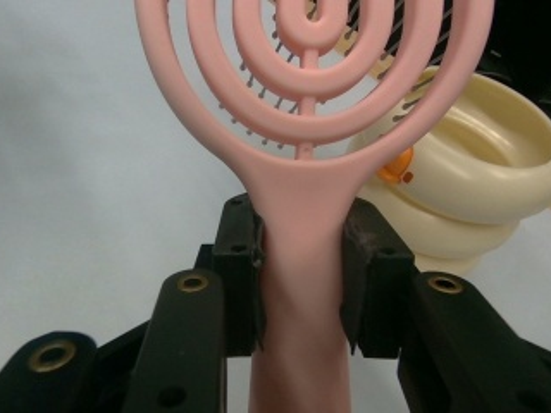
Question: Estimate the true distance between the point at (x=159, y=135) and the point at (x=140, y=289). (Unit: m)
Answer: 0.128 m

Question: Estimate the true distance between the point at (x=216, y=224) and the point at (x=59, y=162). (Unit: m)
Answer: 0.117 m

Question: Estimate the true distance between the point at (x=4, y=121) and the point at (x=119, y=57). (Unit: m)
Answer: 0.116 m

